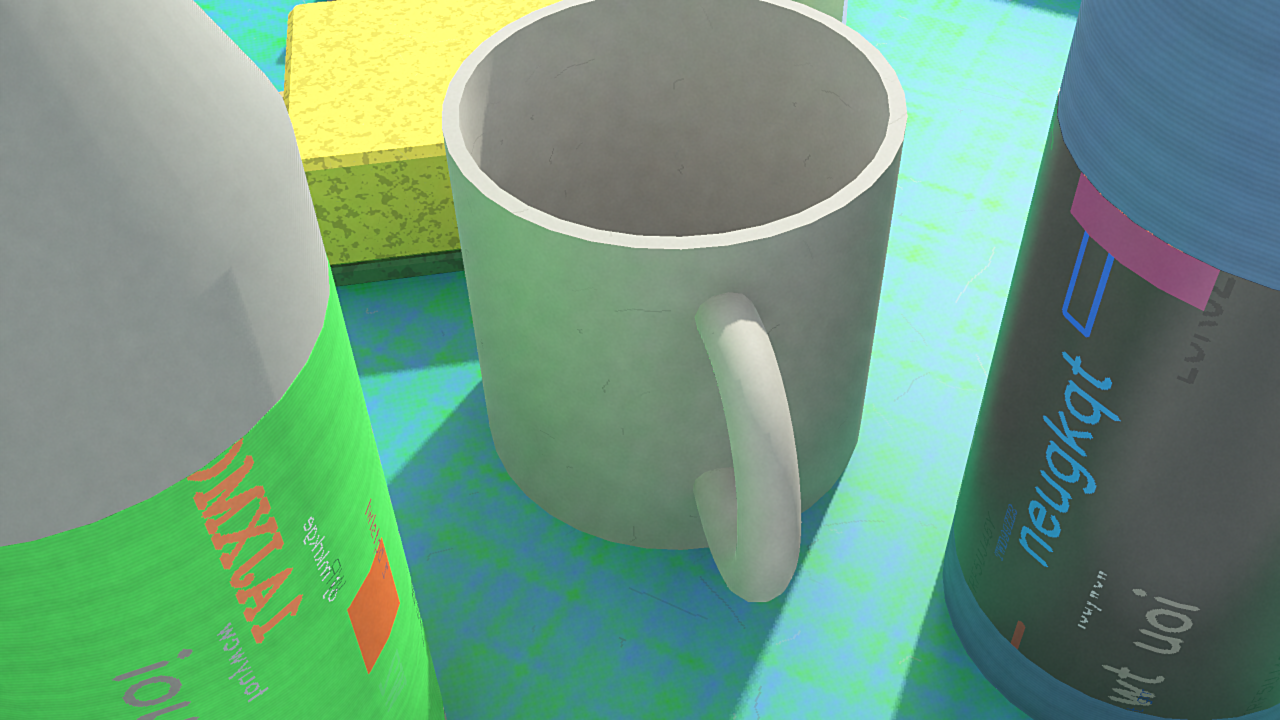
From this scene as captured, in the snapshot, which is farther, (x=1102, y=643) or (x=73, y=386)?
(x=1102, y=643)

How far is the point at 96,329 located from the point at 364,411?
0.172 ft

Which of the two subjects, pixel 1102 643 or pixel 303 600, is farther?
pixel 1102 643

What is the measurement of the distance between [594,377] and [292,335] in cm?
9.7

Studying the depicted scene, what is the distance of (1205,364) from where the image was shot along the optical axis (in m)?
0.158

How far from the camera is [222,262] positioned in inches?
4.54

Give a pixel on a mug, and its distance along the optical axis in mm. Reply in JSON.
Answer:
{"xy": [646, 307], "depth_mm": 207}

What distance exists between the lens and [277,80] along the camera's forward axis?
1.234 ft

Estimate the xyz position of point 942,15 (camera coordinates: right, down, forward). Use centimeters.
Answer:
(9.4, -10.7, 39.3)

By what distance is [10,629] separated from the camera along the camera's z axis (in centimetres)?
12.6

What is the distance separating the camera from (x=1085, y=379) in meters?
0.175

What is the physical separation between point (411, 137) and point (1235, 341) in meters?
0.190

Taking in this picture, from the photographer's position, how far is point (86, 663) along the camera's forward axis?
132 millimetres

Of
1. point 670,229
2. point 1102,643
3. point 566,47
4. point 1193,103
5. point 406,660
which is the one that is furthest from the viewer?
point 670,229

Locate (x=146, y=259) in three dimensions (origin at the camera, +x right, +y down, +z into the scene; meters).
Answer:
(-0.043, -0.009, 0.110)

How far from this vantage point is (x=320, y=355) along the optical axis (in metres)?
0.137

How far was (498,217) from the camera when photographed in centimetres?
20.9

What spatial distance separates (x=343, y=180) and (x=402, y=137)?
17mm
